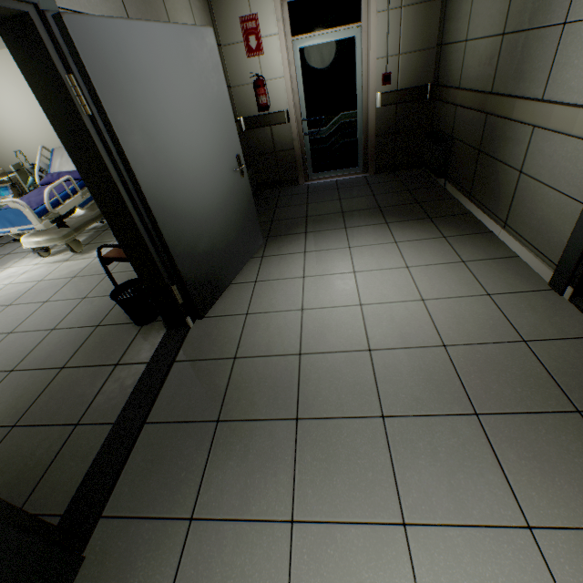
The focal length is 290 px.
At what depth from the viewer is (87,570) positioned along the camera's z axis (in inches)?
52.4

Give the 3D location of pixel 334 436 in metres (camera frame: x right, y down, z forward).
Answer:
(0.24, 0.81, 1.63)

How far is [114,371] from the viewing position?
7.58 feet

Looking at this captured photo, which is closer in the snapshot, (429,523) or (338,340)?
(429,523)

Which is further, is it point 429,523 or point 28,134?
point 28,134

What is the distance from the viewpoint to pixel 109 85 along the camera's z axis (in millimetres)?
1658

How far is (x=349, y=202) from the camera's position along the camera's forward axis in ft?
14.1

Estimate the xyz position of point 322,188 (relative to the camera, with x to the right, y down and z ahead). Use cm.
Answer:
(54, -177, 499)

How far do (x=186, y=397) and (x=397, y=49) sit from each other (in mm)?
5156

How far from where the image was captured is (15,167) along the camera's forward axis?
189 inches

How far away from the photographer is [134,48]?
1786 millimetres

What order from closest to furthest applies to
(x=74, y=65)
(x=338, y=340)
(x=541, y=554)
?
(x=541, y=554)
(x=74, y=65)
(x=338, y=340)

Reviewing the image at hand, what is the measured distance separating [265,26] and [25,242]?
4.53 metres

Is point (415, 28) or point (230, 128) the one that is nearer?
point (230, 128)

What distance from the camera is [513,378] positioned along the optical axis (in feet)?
5.71

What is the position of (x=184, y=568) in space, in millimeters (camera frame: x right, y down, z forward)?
(-471, 1220, 1282)

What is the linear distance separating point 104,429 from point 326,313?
5.79 ft

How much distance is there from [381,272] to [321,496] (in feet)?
6.38

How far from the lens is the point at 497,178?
9.55 ft

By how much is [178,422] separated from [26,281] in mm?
3609

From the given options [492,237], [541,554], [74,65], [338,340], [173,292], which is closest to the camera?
[541,554]

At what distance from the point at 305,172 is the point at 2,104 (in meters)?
5.17

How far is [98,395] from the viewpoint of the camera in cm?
214
